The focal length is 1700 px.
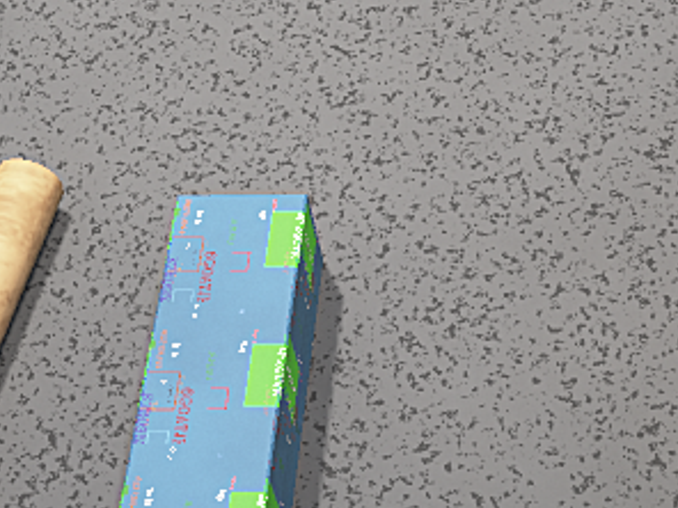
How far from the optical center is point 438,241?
23.83 inches

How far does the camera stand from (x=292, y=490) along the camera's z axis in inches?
21.56

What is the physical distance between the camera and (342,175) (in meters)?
0.630

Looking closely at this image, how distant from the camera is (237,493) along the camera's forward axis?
0.511 metres

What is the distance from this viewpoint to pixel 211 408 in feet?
1.739

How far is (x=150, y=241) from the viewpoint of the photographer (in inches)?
24.53

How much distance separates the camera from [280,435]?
1.739ft
